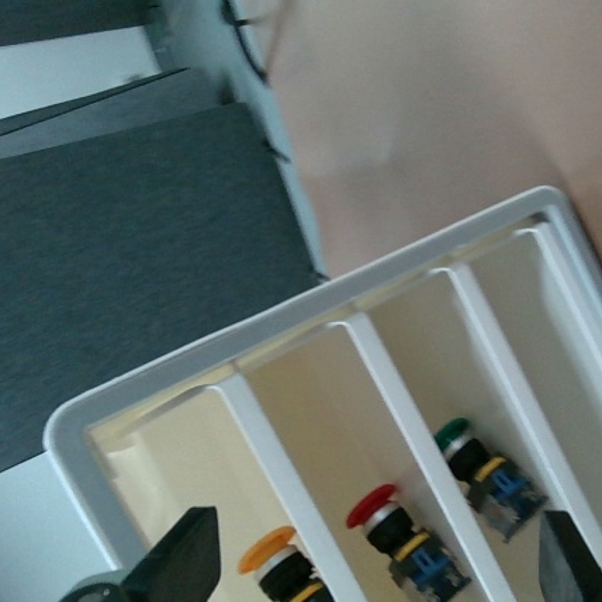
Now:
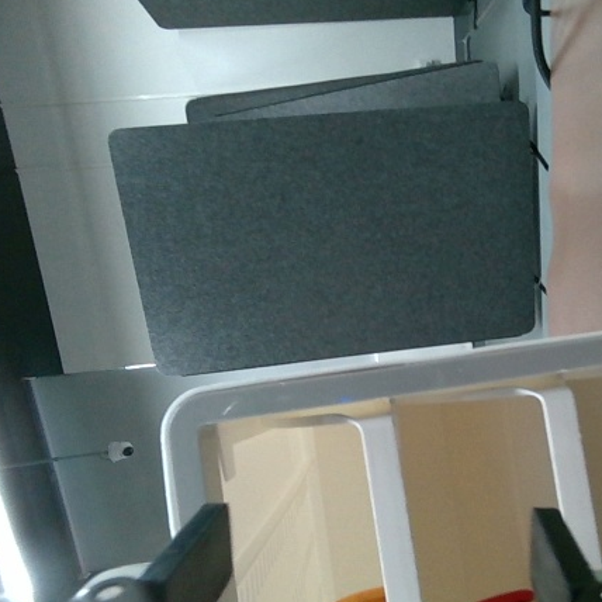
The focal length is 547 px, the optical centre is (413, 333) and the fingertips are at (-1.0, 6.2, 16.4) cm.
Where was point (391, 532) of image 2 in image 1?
[280, 471]
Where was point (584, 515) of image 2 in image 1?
[409, 409]
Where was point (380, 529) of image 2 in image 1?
[270, 473]
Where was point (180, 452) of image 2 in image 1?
[77, 465]
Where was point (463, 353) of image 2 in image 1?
[278, 308]
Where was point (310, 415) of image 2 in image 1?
[173, 395]
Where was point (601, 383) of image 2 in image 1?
[385, 304]
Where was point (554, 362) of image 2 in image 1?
[344, 294]
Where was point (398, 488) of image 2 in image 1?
[269, 430]
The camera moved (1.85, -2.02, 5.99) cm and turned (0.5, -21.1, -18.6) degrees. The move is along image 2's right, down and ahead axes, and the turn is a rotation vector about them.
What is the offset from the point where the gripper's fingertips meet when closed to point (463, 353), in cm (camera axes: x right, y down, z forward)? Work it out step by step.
In image 1: (278, 308)
Lens distortion: small
Without the rotation = (278, 308) rotated by (-0.5, 21.1, 18.6) degrees = (493, 305)
Shift in y = 305 - 353 = -48 px
Pixels from centre = 305 - 333 = -28 px
Depth = (focal length * move down - pixels from centre * move ahead) / shift = (547 * (-2.02) - (-28) * 5.99) / (-48) = (-1104.94 - (-167.72)) / (-48) = -937.22 / (-48) = 19.5 cm
Right of the camera = (x - centre x) * depth / focal length = (463 - 413) * 19.5 / 547 = 1.8 cm
Down from the camera = (y - centre y) * depth / focal length = (353 - 333) * 19.5 / 547 = 0.7 cm
Offset = (right, down, depth) - fingertips = (1.8, 0.7, 19.5) - (-1.0, 6.2, 16.4) = (2.8, -5.5, 3.1) cm
Would the fingertips close on that exact spot? no
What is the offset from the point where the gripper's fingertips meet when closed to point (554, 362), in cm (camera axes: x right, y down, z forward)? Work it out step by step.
In image 1: (344, 294)
Lens distortion: small
Without the rotation = (344, 294) rotated by (-0.5, 21.1, 18.6) degrees = (561, 311)
Shift in y = 311 - 362 = -51 px
Pixels from centre = 311 - 333 = -22 px
Depth = (focal length * move down - pixels from centre * move ahead) / shift = (547 * (-2.02) - (-22) * 5.99) / (-51) = (-1104.94 - (-131.78)) / (-51) = -973.16 / (-51) = 19.1 cm
Right of the camera = (x - centre x) * depth / focal length = (554 - 413) * 19.1 / 547 = 4.9 cm
Down from the camera = (y - centre y) * depth / focal length = (362 - 333) * 19.1 / 547 = 1.0 cm
Offset = (right, down, depth) - fingertips = (4.9, 1.0, 19.1) - (-1.0, 6.2, 16.4) = (5.9, -5.2, 2.7) cm
Would the fingertips close on that exact spot? no
